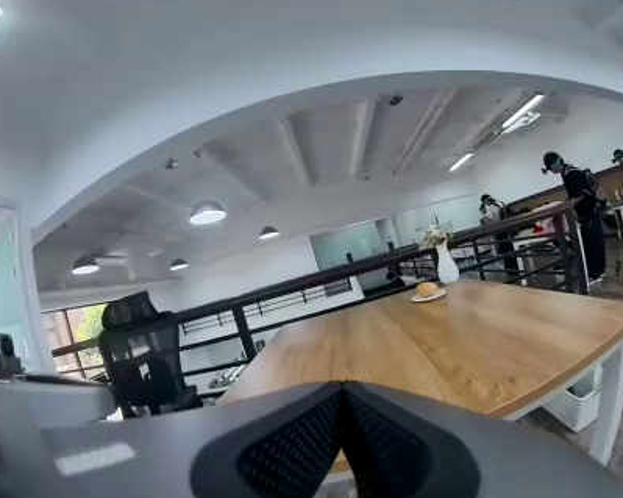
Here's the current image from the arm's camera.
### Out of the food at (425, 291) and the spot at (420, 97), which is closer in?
the food at (425, 291)

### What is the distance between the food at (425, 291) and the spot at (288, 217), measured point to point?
631 centimetres

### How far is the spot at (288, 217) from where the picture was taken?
701 centimetres

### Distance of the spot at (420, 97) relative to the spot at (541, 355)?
470 centimetres

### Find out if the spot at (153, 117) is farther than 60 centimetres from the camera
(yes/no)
yes

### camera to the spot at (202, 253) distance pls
689 centimetres

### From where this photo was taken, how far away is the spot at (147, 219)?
536 centimetres

